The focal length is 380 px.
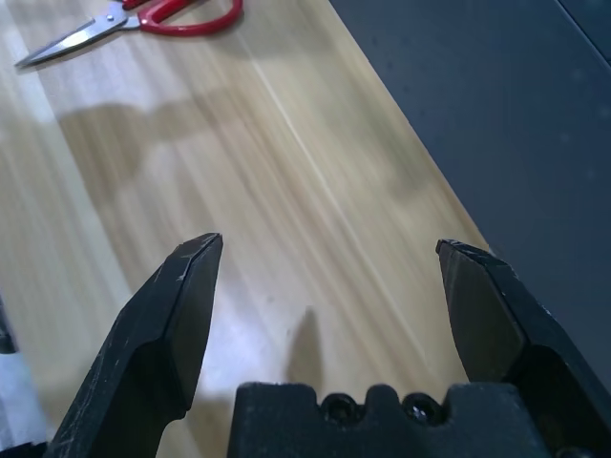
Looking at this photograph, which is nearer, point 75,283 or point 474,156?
point 75,283

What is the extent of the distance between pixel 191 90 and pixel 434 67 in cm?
17.2

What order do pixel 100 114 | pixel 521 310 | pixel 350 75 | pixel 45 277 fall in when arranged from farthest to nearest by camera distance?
pixel 350 75, pixel 100 114, pixel 45 277, pixel 521 310

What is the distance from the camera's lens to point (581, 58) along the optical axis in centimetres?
19.4

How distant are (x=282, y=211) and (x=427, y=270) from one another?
4.12 inches

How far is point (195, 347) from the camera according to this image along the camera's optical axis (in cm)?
9.4

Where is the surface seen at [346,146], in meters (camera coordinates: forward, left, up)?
(0.278, -0.034, 0.059)

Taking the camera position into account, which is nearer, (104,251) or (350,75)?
(104,251)

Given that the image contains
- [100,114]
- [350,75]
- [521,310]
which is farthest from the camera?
[350,75]

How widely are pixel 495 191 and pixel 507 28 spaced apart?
10.3 cm

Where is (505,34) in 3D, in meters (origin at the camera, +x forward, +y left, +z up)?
(0.221, -0.122, 0.113)

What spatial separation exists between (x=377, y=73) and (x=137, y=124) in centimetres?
19.6

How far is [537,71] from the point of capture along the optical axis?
21.3 centimetres

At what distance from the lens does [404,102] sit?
0.993 feet

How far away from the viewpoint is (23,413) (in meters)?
0.163

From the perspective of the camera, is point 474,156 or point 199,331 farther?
point 474,156

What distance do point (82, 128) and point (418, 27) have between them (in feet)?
0.769

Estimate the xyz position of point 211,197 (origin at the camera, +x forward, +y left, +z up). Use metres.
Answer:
(0.232, 0.054, 0.017)

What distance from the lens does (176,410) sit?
3.40 inches

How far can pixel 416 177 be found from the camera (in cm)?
28.3

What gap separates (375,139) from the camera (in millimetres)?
288

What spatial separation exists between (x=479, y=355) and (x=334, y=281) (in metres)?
0.138

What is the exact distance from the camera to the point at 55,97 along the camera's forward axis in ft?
0.751
